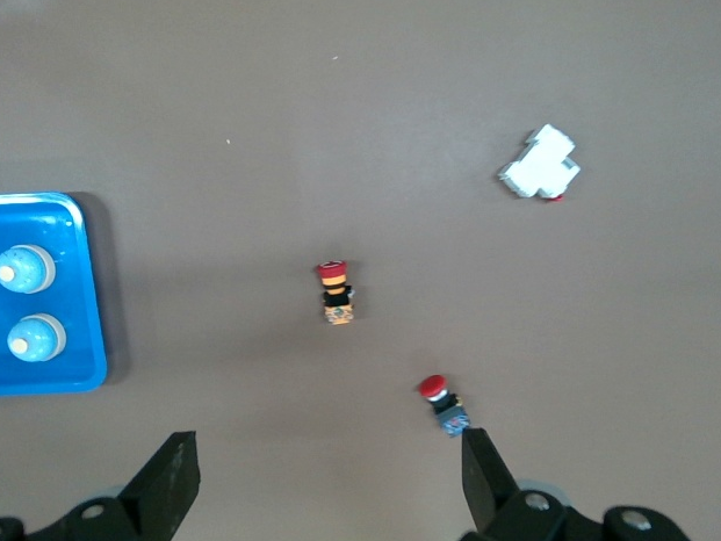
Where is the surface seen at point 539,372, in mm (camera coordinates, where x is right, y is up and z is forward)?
(241, -137, 603)

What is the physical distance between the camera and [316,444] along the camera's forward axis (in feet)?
2.061

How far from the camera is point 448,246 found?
57.9 cm

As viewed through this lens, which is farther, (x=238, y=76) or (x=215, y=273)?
(x=215, y=273)

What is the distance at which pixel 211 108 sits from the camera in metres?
0.559

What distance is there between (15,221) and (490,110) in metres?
0.629

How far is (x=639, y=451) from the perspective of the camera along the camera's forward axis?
0.618 metres

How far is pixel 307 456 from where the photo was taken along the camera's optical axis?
2.072ft

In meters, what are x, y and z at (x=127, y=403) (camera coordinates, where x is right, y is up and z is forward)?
(-0.329, -0.187, 0.626)

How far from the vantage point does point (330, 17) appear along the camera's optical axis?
0.539 meters

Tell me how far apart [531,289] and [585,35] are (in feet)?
1.028

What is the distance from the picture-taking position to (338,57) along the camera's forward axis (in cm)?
54.7

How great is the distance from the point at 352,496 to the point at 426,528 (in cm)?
12.0

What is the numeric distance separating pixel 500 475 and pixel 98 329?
1.951ft

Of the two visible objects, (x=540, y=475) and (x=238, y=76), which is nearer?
(x=238, y=76)

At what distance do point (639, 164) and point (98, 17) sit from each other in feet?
2.263

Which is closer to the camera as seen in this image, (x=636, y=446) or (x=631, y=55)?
(x=631, y=55)

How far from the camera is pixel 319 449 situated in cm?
62.9

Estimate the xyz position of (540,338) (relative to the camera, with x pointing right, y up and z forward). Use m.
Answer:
(0.239, -0.090, 0.596)

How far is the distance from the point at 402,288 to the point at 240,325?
222 mm

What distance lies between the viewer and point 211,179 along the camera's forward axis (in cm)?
57.3
